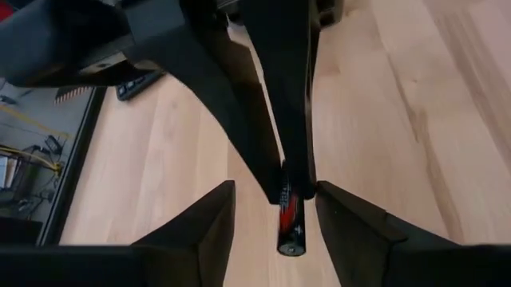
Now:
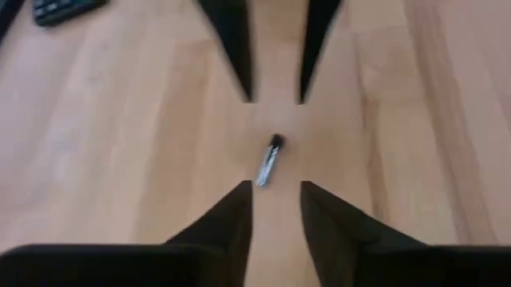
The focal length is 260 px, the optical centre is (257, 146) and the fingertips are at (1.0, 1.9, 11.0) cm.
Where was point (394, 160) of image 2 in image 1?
[453, 162]
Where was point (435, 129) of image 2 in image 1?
[490, 126]
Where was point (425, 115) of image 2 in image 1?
[476, 114]
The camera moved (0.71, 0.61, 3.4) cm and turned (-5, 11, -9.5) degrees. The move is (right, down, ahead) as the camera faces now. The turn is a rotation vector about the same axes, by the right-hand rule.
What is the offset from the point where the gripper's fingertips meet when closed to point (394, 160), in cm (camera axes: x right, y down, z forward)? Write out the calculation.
Match in image 1: (453, 162)
Lens distortion: small, but there's too little parallax to triangulate reliably
Estimated depth ≈ 18.9 cm
Right of the camera = (x - centre x) * depth / focal length = (394 - 257) * 18.9 / 260 = 10.0 cm
Down from the camera = (y - centre y) * depth / focal length = (160 - 146) * 18.9 / 260 = 1.0 cm
Offset = (right, down, depth) - fingertips = (10.0, 1.0, 18.9) - (1.0, 1.9, 11.0) = (9.0, -0.9, 7.9) cm
Between the fingers? no
